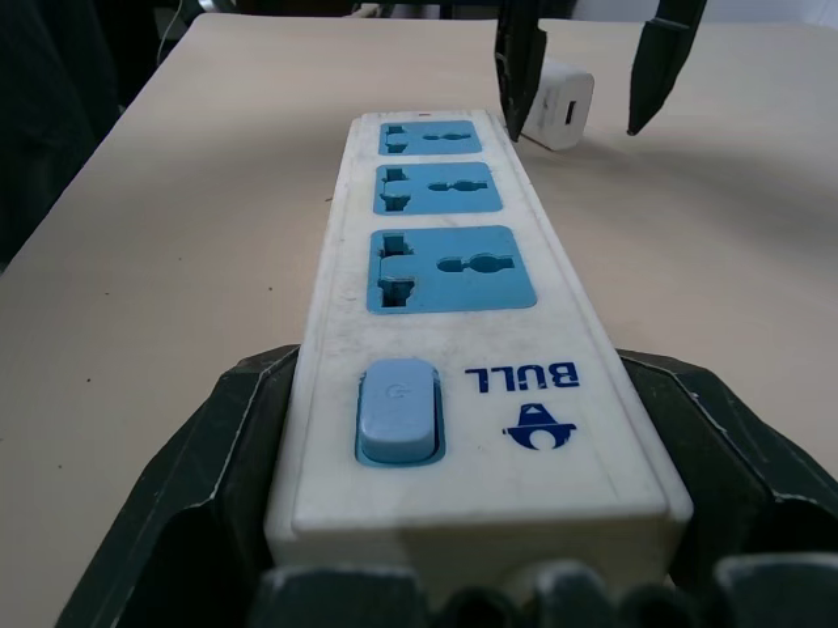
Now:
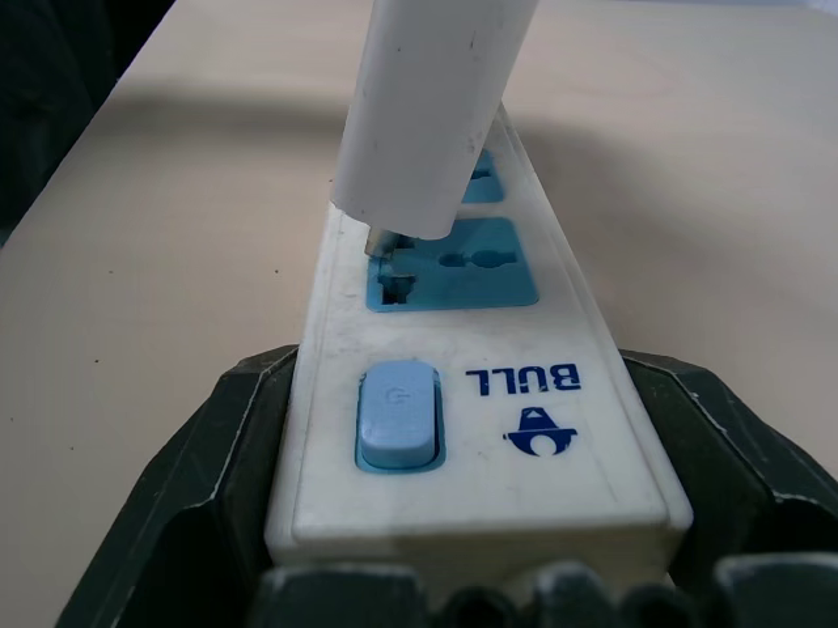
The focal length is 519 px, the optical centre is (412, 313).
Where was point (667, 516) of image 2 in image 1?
[667, 507]
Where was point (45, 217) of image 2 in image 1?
[44, 246]
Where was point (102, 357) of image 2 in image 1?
[94, 378]
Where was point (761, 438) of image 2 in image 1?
on the gripper
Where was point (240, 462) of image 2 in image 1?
on the gripper
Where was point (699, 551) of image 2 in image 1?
on the gripper
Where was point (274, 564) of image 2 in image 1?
on the gripper
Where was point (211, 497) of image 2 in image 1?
on the gripper
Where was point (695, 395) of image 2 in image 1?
on the gripper
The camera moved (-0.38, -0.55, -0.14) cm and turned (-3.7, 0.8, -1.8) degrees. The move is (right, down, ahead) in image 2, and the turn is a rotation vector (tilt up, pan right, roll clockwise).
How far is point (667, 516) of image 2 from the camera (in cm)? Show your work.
Match in image 1: (667, 507)
Lens distortion: small
With the camera's turn undone = (667, 507) rotated by (3.7, -0.8, 1.8) degrees = (647, 476)
Parallax in y = 476 − 516 = -40 px
Pixels from centre = 476 − 313 = 163 px
Depth = (focal length × move down − pixels from centre × move ahead) ÷ parallax = (519 × (-0.55) − 163 × (-0.14)) ÷ (-40) = (-285.45 − (-22.82)) ÷ (-40) = -262.63 ÷ (-40) = 6.6 cm
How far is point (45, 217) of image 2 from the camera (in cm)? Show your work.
Match in image 1: (44, 246)
Lens distortion: small
With the camera's turn undone = (44, 246) rotated by (3.7, -0.8, 1.8) degrees = (32, 199)
Parallax in y = 199 − 217 = -18 px
Pixels from centre = 199 − 313 = -114 px
Depth = (focal length × move down − pixels from centre × move ahead) ÷ parallax = (519 × (-0.55) − (-114) × (-0.14)) ÷ (-18) = (-285.45 − 15.96) ÷ (-18) = -301.41 ÷ (-18) = 16.7 cm
